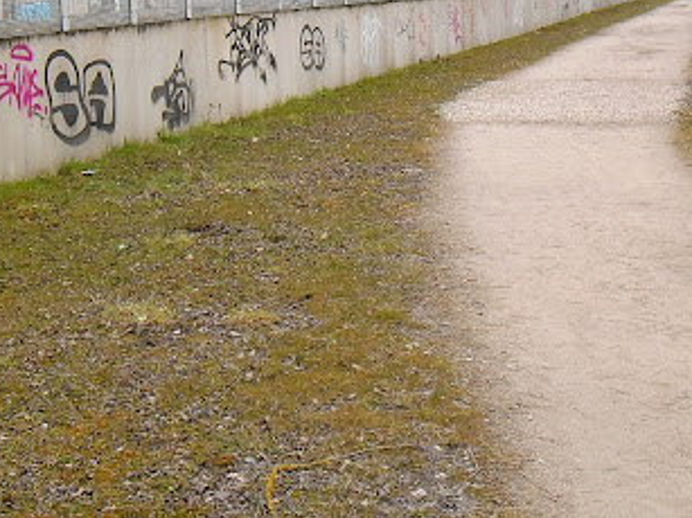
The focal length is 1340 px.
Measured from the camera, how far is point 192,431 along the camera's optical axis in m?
5.97

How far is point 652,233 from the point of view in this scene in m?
10.1

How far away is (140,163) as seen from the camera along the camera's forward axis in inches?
553

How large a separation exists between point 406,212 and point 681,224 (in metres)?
2.23

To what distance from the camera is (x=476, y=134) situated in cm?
1613

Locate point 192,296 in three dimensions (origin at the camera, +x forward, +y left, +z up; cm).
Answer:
(836, 95, -23)

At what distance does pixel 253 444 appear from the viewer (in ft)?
18.9

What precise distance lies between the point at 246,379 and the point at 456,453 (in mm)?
1425

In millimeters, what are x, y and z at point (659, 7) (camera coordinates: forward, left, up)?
(59587, -14169, 11359)

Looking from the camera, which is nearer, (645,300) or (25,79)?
(645,300)

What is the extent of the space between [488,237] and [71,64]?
562cm

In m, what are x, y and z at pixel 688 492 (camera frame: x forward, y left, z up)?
(5.15, -1.32, -0.90)

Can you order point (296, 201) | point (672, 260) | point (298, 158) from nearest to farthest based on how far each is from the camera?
point (672, 260) → point (296, 201) → point (298, 158)

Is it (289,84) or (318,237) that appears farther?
(289,84)

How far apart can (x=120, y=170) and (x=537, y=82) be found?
36.8ft

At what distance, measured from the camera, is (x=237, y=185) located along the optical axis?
12.6 metres

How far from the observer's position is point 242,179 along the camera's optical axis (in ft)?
42.8

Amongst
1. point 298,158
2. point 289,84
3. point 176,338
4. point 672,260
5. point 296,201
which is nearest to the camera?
point 176,338

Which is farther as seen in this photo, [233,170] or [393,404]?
[233,170]

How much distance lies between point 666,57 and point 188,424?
2412cm

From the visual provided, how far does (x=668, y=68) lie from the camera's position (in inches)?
998

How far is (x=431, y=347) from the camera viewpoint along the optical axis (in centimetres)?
714

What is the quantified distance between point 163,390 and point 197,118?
1067 cm
